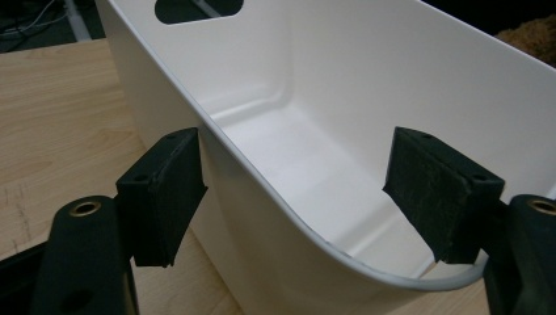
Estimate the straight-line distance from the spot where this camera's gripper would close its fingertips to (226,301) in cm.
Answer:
13.4

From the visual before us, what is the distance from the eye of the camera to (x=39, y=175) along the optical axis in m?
0.226

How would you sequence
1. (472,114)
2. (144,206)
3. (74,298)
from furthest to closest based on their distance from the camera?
(472,114)
(144,206)
(74,298)

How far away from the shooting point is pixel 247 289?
5.85 inches

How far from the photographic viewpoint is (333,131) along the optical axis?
30.7 cm

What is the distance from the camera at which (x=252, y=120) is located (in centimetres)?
30.9

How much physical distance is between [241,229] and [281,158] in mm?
173

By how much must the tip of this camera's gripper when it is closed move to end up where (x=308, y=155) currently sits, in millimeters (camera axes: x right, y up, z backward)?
(26, -2, -179)

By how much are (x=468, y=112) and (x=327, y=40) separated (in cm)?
14.9

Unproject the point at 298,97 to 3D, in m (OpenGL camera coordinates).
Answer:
(0.024, 0.070, -0.334)

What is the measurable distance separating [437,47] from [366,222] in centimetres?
15.2

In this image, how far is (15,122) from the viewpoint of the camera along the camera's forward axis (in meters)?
0.256

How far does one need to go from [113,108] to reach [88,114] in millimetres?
23

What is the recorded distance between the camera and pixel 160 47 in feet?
0.867

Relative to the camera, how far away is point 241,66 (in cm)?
31.4

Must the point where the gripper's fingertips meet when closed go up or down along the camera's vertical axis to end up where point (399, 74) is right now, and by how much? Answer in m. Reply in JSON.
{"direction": "up", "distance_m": 0.068}

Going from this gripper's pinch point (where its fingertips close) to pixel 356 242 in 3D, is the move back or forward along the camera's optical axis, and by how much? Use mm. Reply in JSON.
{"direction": "forward", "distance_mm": 125}

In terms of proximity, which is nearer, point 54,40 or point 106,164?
point 106,164

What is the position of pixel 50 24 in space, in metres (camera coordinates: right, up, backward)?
(-1.208, 0.708, -1.498)

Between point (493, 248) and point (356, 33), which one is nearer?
point (493, 248)

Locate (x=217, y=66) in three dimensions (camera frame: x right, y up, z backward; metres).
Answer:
(-0.065, 0.097, -0.300)

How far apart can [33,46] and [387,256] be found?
5.925 ft

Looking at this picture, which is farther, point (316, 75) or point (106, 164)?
point (316, 75)

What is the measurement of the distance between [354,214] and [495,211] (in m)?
0.182

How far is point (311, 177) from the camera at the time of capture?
10.57 inches

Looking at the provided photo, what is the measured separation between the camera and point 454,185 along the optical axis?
0.074 metres

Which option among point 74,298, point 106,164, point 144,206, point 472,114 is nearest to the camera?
point 74,298
